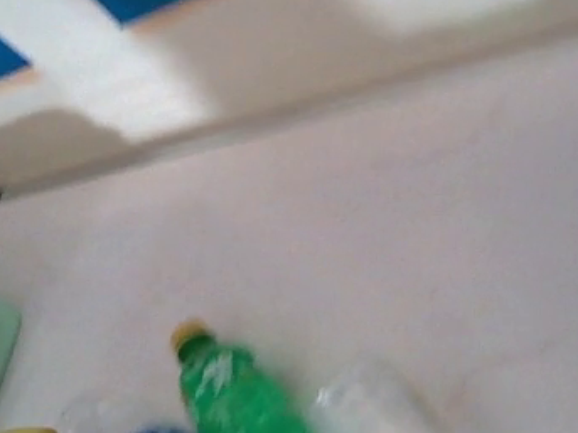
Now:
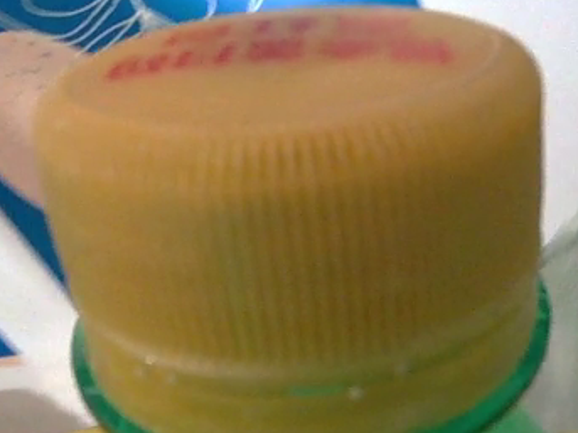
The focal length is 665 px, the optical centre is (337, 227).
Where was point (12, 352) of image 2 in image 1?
[25, 63]
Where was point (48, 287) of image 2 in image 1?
out of view
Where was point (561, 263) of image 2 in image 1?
out of view
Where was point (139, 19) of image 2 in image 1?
out of view
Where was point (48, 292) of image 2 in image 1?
out of view
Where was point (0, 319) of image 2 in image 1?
out of view
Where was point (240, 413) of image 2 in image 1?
out of view
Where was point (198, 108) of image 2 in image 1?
out of view
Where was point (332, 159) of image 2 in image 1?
out of view
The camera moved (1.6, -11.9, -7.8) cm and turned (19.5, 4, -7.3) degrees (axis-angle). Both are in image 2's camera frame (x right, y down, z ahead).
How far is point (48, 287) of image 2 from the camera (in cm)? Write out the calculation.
In image 1: out of view, so can't triangulate
Depth by eye ≈ 64.3 cm
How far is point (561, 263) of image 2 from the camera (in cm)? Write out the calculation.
In image 1: out of view, so can't triangulate
Depth by eye ≈ 31.6 cm
